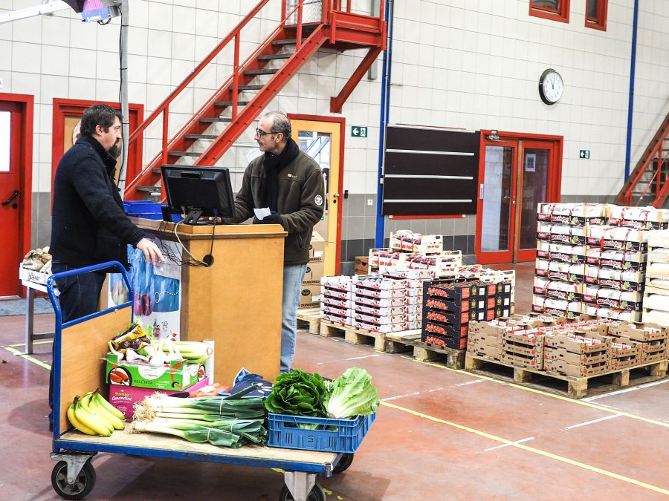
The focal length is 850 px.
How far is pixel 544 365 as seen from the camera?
7.34 m

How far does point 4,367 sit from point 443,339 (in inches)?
157

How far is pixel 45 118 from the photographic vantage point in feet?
33.5

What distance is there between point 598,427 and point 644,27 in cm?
1369

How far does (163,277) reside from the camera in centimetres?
522

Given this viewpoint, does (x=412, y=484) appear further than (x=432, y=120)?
No

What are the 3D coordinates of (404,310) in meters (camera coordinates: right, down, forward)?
(0.73, 0.64, 8.93)

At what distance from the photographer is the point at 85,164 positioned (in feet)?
16.8

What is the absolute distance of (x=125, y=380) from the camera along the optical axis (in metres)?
4.74

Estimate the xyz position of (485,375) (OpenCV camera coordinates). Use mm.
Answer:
(1395, 1151, 7771)

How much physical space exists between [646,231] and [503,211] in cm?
722

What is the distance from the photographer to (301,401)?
4.37 meters

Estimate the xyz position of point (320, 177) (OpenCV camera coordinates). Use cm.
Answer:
(-9, -50, 585)

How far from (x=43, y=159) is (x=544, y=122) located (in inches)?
375

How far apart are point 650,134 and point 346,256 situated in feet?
28.5

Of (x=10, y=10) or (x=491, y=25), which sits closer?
(x=10, y=10)

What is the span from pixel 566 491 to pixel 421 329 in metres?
4.22

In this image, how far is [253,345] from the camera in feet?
17.5

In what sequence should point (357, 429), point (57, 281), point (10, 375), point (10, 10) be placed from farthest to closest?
point (10, 10) > point (10, 375) > point (57, 281) > point (357, 429)

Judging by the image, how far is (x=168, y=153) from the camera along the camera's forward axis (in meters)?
10.8

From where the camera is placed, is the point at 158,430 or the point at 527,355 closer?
the point at 158,430

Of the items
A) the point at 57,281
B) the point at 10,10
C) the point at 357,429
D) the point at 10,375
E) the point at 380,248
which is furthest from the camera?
the point at 380,248

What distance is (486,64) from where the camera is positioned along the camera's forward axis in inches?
585
